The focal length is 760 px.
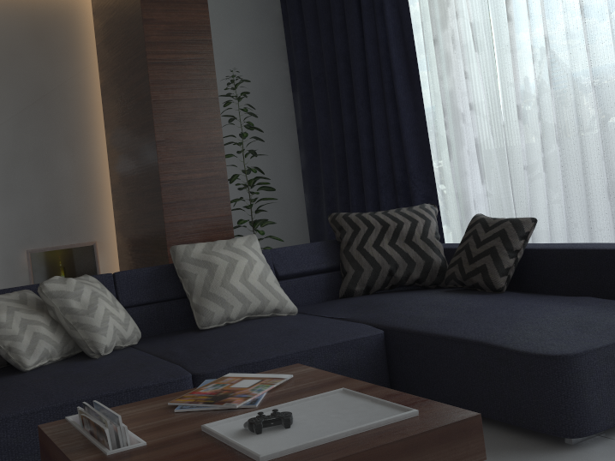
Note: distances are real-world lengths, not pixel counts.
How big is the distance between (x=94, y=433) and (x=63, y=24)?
4.28m

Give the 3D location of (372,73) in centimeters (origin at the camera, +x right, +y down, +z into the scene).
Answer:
(45, -110, 525)

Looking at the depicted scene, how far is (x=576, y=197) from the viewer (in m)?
4.08

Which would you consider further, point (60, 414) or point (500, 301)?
point (500, 301)

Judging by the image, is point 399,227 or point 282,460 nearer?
point 282,460

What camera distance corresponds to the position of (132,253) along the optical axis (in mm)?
5179

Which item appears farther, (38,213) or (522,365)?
(38,213)

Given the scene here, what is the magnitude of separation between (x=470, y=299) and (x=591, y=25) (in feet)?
5.20

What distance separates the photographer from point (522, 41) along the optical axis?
13.8ft

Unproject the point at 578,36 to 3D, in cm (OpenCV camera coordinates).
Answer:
(140, -101, 393)

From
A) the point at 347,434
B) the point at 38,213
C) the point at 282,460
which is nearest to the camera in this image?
the point at 282,460

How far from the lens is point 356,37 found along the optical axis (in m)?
5.35

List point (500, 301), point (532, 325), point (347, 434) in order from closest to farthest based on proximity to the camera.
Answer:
point (347, 434), point (532, 325), point (500, 301)

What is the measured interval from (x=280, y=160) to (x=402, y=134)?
55.3 inches

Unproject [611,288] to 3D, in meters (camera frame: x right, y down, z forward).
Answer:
(1.23, 0.23, 3.19)

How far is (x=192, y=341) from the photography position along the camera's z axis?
3149 millimetres

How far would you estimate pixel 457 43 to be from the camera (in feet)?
15.3

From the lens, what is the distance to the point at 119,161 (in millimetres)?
5210

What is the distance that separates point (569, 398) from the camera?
2.40 metres

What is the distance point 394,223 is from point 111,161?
7.75 feet

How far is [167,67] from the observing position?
15.1ft

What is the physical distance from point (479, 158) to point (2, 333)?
114 inches

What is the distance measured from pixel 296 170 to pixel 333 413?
4.52 meters
